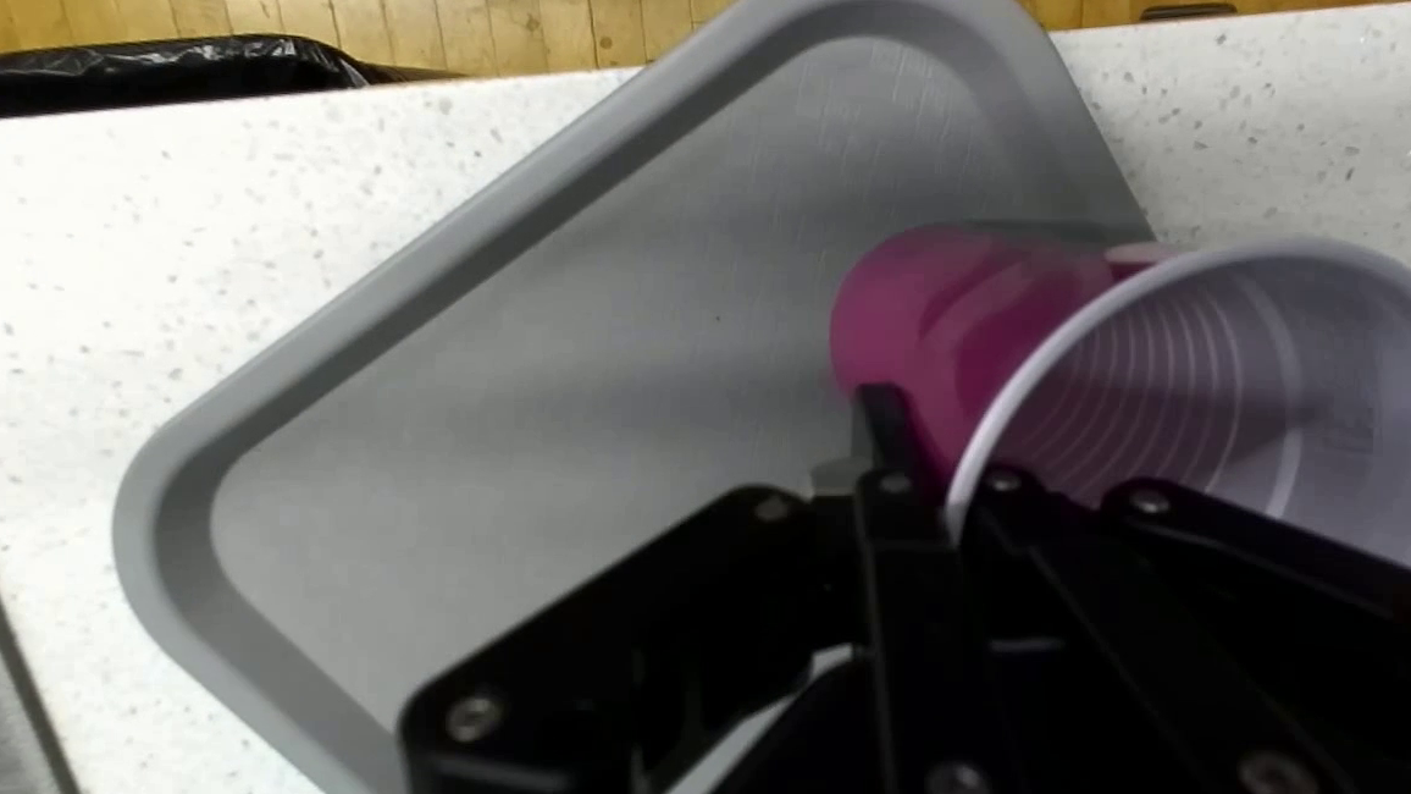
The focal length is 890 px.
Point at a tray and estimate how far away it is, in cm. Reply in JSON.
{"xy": [563, 375], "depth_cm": 26.1}
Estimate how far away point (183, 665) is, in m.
0.27
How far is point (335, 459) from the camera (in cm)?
26.5
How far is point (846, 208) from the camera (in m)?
0.25
